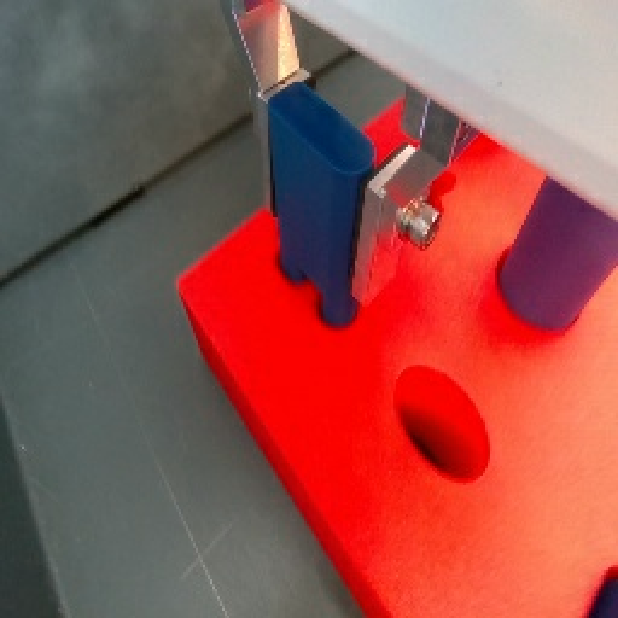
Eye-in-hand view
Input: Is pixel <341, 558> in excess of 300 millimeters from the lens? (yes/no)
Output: No.
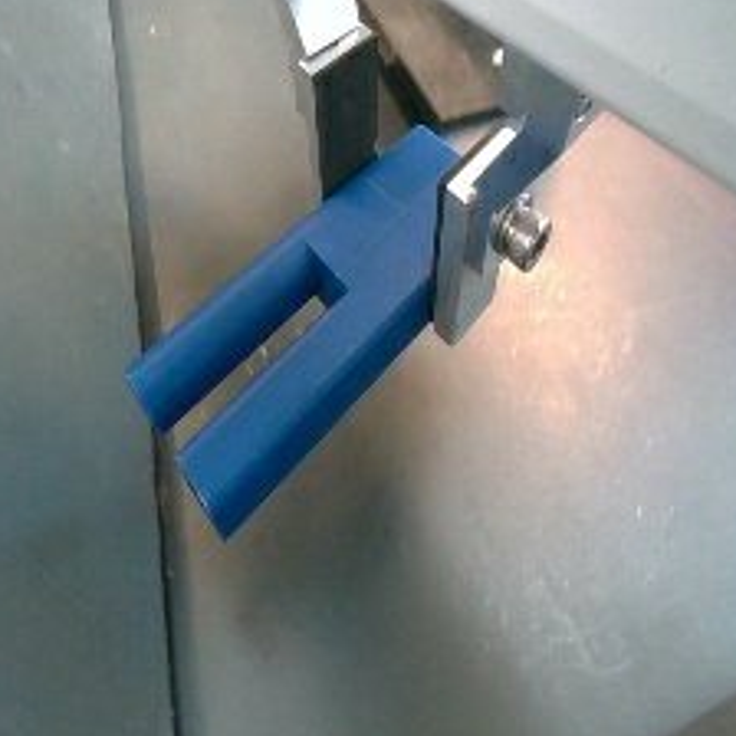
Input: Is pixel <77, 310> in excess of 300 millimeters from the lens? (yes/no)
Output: No.
